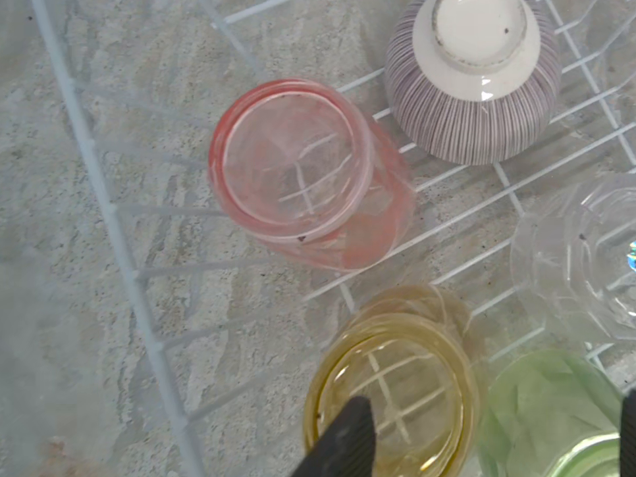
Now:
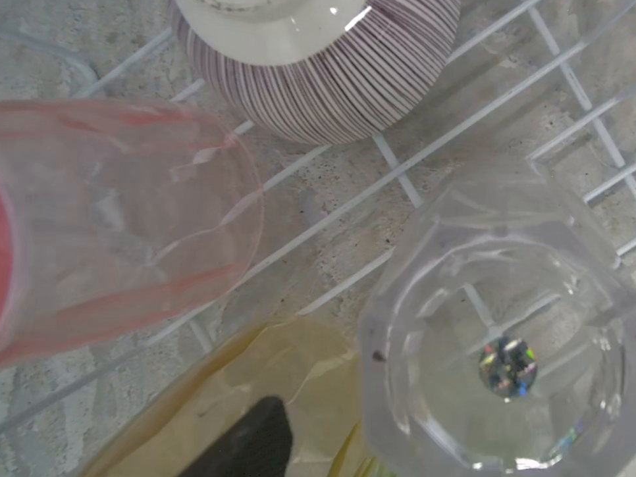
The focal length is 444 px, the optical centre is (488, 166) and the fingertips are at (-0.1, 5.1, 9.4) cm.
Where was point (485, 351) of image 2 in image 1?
[629, 247]
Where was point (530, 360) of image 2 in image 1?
out of view
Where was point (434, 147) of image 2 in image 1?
[526, 182]
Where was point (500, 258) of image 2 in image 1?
out of view
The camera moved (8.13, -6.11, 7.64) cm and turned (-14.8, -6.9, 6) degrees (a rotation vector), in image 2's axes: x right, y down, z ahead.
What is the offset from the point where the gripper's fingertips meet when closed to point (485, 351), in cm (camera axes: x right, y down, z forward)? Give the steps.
In image 1: (629, 247)
Lens distortion: small
Corrected for the turn = (629, 247) rotated by (14.8, 6.9, -6) degrees = (691, 114)
Parallax in y = 114 − 351 = -237 px
Pixels from centre = 114 − 166 = -52 px
Depth = (focal length × move down − pixels from centre × move ahead) ÷ parallax = (444 × (-6.11) − (-52) × 7.64) ÷ (-237) = (-2712.84 − (-397.28)) ÷ (-237) = -2315.56 ÷ (-237) = 9.8 cm
Right of the camera ≈ -0.1 cm
Down from the camera ≈ 3.8 cm
From the fingertips = (right, down, depth) − fingertips = (-0.1, 3.8, 9.8) − (-0.1, 5.1, 9.4) = (0.0, -1.3, 0.4) cm
Between the fingers? maybe
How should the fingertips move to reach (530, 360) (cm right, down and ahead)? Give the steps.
In image 1: out of view, so can't triangulate
Depth ≈ 9.9 cm
Right of the camera ≈ 0.9 cm
Down from the camera ≈ 4.0 cm
From the fingertips = (right, down, depth) − fingertips = (0.9, 4.0, 9.9) − (-0.1, 5.1, 9.4) = (1.0, -1.1, 0.5) cm
Between the fingers? maybe
